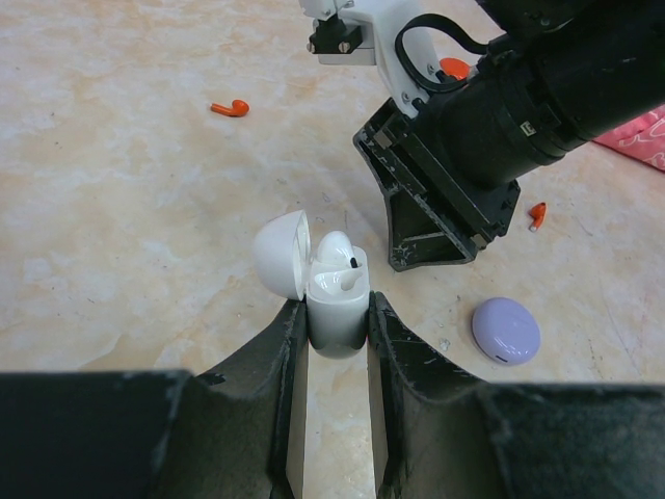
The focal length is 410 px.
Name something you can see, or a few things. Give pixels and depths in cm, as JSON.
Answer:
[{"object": "white charging case", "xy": [337, 307], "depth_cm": 12.0}]

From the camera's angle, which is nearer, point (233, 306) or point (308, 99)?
point (233, 306)

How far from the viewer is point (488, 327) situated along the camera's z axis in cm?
28.1

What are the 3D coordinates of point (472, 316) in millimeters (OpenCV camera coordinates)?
(101, 50, 304)

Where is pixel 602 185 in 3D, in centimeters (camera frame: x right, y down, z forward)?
(30.9, -7.6, 47.0)

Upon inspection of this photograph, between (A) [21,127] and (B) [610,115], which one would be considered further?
(A) [21,127]

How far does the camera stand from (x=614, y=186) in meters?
0.48

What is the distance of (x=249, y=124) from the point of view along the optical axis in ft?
1.18

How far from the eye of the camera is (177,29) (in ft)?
1.36

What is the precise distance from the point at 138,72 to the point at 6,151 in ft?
0.44

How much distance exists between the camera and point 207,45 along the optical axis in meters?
0.41

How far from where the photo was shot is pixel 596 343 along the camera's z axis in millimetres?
323

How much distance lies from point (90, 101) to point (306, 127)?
0.584ft

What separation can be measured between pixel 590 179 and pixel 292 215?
463 mm

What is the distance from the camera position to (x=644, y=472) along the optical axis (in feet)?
0.10

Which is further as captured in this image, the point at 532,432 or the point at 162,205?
the point at 162,205

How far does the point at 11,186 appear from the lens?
0.854 ft

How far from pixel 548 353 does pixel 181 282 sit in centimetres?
26.8
